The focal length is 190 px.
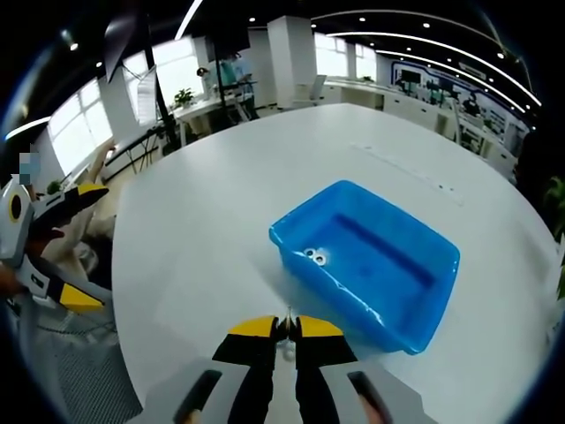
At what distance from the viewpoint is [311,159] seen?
37.0 cm

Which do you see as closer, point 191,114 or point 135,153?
point 191,114

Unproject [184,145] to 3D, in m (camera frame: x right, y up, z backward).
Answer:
(-1.053, 0.840, -1.615)

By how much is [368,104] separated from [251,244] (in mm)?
3755

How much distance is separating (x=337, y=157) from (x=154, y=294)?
0.409 meters

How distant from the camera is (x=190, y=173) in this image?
15.38 inches

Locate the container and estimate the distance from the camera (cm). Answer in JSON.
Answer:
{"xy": [397, 276], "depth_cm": 17.5}

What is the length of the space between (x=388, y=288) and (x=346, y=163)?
26.5 centimetres

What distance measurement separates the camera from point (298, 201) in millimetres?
279

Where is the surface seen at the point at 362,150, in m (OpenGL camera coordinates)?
(0.185, 0.180, -0.394)

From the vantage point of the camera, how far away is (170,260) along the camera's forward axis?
8.69 inches

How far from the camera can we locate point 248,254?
0.718 ft

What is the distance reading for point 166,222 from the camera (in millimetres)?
277

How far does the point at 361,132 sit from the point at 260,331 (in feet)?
1.930

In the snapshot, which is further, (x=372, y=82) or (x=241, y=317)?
(x=372, y=82)

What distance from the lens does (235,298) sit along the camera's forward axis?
0.181 m

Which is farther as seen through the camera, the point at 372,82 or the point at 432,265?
the point at 372,82

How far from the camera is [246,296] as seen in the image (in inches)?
7.18
